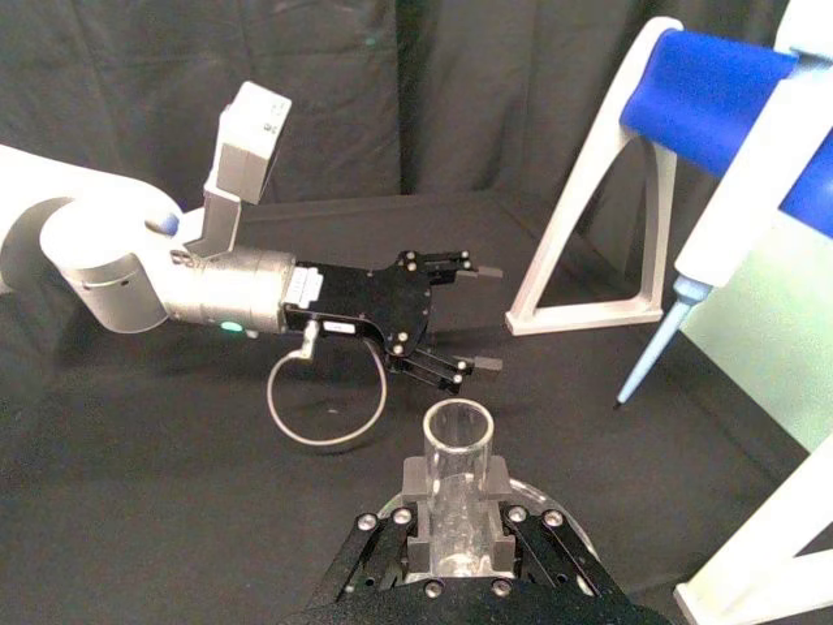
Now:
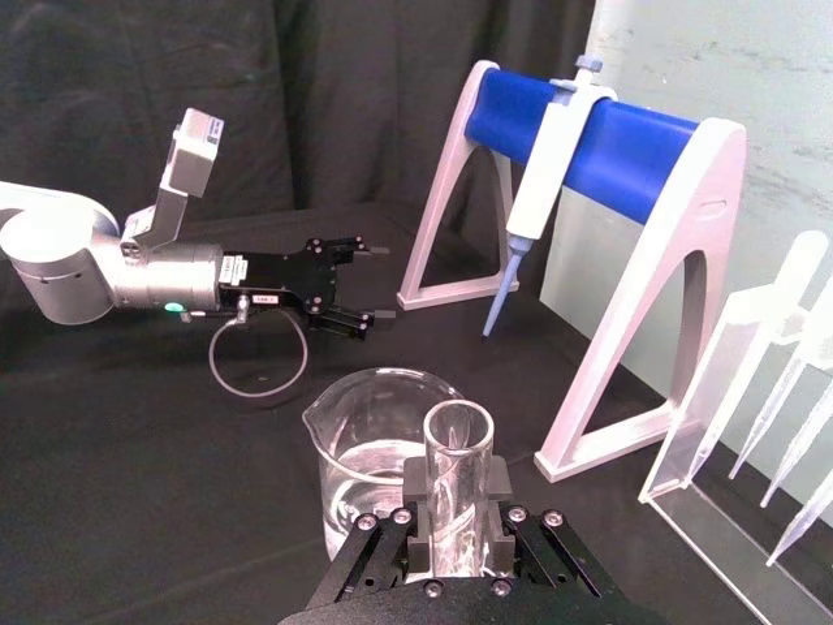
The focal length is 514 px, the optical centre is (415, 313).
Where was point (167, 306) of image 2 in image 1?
[223, 325]
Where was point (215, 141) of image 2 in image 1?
[274, 129]
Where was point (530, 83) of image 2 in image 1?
[735, 51]
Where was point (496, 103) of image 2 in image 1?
[671, 79]
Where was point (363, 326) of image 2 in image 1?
[458, 377]
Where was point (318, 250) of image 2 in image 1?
[411, 267]
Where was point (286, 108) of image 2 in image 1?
[401, 78]
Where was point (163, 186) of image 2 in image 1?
[209, 188]
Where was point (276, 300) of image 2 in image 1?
[352, 329]
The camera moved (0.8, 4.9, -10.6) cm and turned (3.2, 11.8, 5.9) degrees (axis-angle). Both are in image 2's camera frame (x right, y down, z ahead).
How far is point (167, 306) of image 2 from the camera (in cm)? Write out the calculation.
Match in image 1: (223, 325)
Lens distortion: small
Corrected for the turn = (223, 325) rotated by (-3.2, -11.8, -5.9) degrees = (93, 384)
Shift in y = 384 - 306 = 78 px
Pixels from centre = 384 - 313 = 71 px
Depth = (focal length × move down - pixels from centre × move ahead) / shift = (514 × 4.9 - 71 × (-10.6)) / 78 = (2518.6 - (-752.6)) / 78 = 3271.2 / 78 = 41.9 cm
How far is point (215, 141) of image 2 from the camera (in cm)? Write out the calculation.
Match in image 1: (274, 129)
Lens distortion: small
Corrected for the turn = (274, 129) rotated by (-3.2, -11.8, -5.9) degrees = (137, 169)
Shift in x = 137 - 215 = -78 px
Pixels from centre = 137 - 415 = -278 px
Depth = (focal length × move right - pixels from centre × move ahead) / shift = (514 × 0.8 - (-278) × (-10.6)) / (-78) = (411.2 - 2946.8) / (-78) = -2535.6 / (-78) = 32.5 cm
